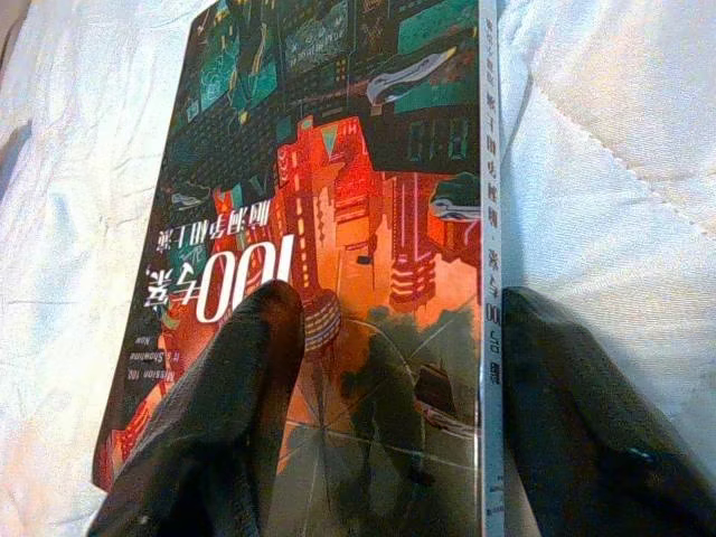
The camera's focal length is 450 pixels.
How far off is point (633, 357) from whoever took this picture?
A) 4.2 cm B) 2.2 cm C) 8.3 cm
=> C
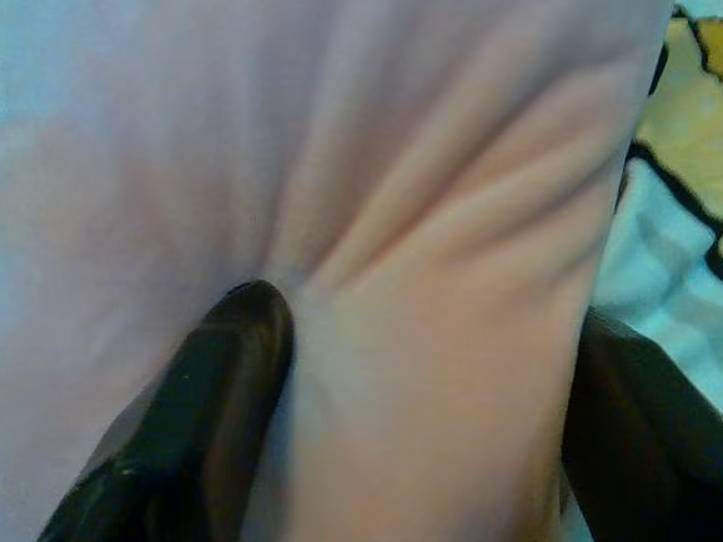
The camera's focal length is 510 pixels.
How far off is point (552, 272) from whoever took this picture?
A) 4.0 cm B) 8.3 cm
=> B
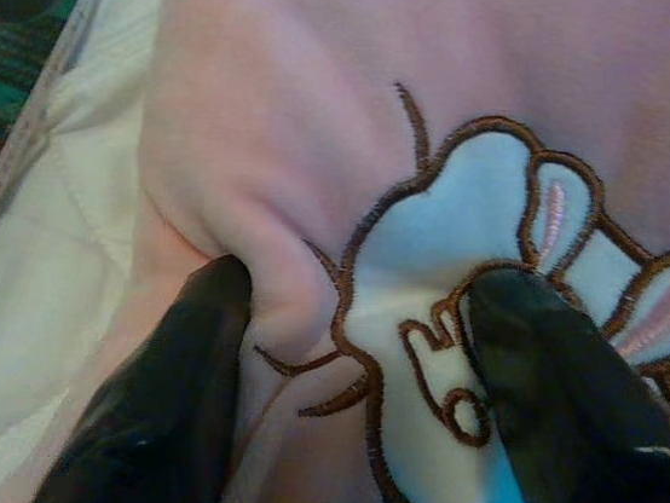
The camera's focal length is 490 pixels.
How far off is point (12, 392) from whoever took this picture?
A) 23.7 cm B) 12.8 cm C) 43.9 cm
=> B
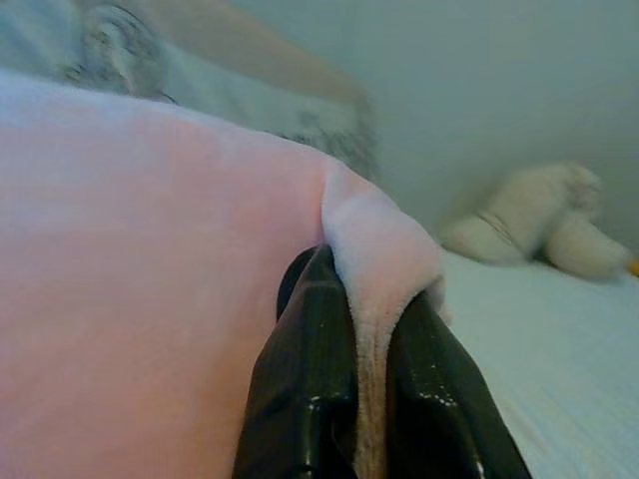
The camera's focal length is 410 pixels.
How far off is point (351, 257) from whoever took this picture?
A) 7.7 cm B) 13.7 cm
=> A
